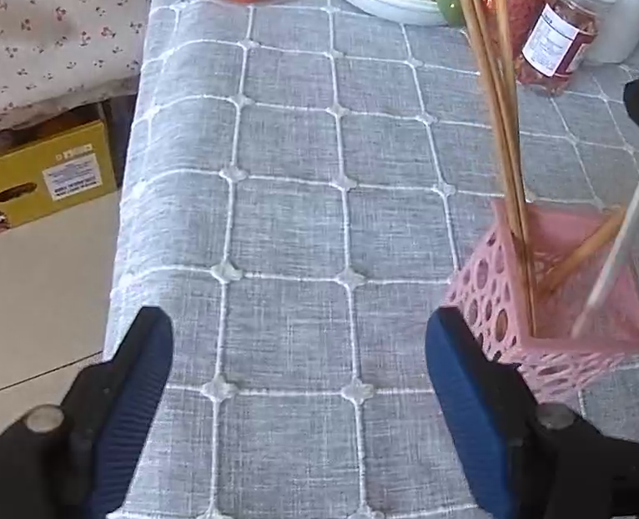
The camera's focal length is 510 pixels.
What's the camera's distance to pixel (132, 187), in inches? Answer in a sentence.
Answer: In this image, the depth of pixel (132, 187) is roughly 13.3 in.
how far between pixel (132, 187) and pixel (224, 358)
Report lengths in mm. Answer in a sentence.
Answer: A string stretched from pixel (132, 187) to pixel (224, 358) would measure 147 mm.
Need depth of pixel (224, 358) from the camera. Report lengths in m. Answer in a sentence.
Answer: Pixel (224, 358) is at a depth of 0.268 m.
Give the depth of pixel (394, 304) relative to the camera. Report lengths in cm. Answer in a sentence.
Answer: The camera sees pixel (394, 304) at a depth of 30.4 cm.
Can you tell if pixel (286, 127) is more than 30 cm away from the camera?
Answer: yes
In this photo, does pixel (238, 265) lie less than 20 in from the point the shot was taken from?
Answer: yes
